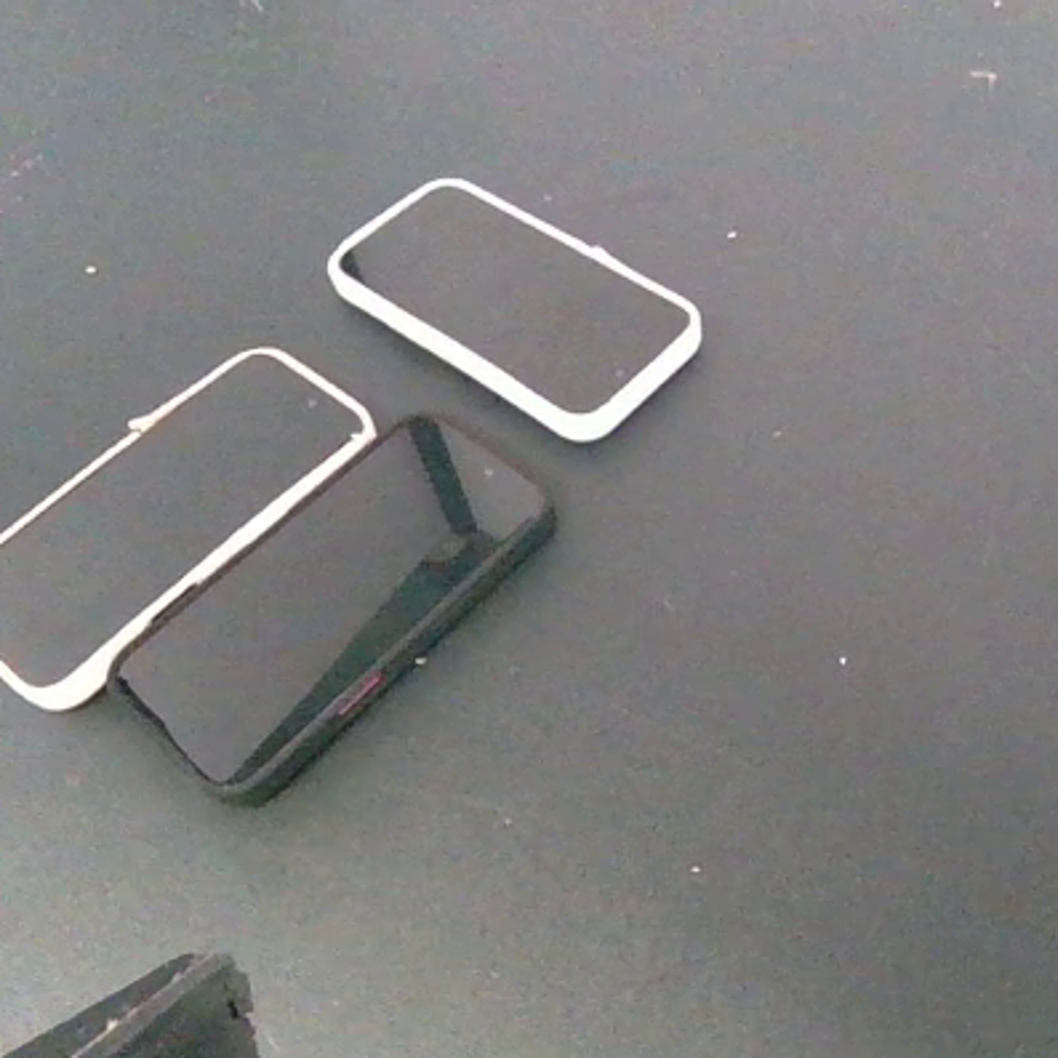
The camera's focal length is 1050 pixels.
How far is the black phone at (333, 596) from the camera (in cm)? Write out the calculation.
Physical size ≈ 15.0 cm
Opposite edges: (173, 747), (490, 450)
Size in the image = sqrt((490 - 173)^2 + (747 - 450)^2) = 434 px
Depth = focal length * physical size / size in the image = 1050 * 15.0 / 434 = 36.3 cm
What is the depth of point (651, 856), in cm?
31.0
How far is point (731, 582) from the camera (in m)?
0.356
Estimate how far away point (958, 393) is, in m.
0.390
